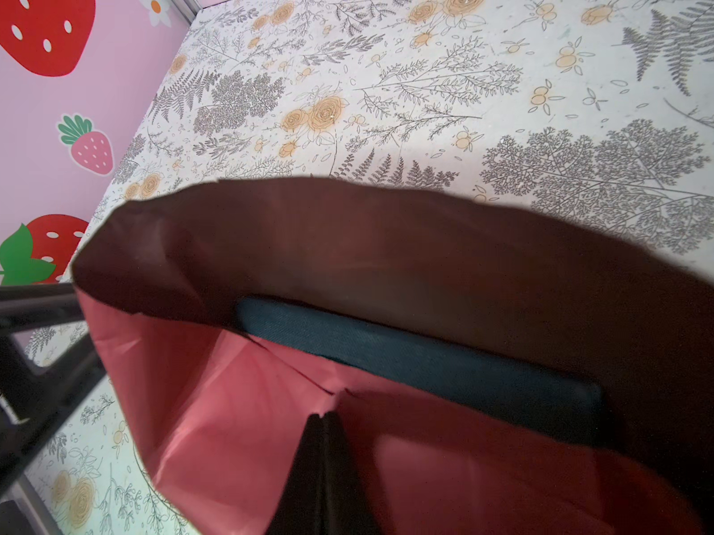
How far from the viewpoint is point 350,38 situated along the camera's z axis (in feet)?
1.163

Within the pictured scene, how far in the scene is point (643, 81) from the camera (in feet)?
0.761

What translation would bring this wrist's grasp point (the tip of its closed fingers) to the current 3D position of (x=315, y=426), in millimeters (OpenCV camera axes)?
(0, -6, -10)

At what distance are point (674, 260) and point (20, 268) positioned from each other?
0.742 meters

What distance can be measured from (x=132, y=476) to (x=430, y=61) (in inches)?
18.69

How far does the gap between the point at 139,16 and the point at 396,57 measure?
517mm

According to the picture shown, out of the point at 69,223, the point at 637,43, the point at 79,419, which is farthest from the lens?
the point at 69,223

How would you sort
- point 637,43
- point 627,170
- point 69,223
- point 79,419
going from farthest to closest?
point 69,223, point 79,419, point 637,43, point 627,170

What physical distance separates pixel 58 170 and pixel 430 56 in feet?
1.883

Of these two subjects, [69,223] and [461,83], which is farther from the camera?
[69,223]

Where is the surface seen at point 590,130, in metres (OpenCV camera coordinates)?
(0.166, -0.093, 0.233)

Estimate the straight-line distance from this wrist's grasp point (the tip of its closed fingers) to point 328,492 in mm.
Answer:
31

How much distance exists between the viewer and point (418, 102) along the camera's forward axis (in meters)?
0.292

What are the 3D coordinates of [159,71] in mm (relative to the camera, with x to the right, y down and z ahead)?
(-387, -360, 539)

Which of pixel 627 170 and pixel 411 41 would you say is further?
pixel 411 41

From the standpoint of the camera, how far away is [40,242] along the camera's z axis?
1.408 ft

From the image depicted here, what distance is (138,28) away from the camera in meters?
0.495

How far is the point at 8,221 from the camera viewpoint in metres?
0.392

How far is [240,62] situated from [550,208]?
441 millimetres

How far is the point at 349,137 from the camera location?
12.08 inches

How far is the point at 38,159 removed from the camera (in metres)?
0.409

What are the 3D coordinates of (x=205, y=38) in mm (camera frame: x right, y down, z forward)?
(-265, -374, 486)

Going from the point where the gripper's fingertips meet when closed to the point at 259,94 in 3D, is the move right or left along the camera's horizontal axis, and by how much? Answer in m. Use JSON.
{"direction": "left", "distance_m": 0.119}

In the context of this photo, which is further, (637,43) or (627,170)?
(637,43)

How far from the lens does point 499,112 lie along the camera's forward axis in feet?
0.856

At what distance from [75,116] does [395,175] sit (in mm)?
544

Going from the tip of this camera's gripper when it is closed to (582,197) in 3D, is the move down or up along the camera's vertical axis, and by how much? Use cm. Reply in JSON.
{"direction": "up", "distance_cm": 9.3}
